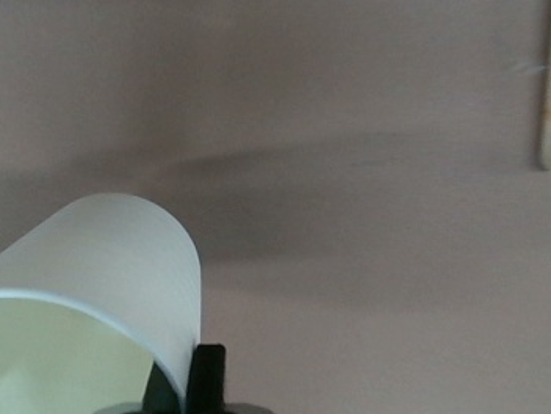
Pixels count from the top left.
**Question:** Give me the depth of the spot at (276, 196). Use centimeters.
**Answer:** 22.3 cm.

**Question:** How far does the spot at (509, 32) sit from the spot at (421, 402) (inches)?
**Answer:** 6.2 in.

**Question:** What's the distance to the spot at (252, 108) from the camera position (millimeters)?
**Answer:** 207 mm.

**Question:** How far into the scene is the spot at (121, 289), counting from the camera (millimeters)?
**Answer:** 148 mm.

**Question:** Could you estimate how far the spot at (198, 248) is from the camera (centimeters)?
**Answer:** 23.6 cm.

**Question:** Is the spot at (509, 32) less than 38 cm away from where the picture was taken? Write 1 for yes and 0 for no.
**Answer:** 1

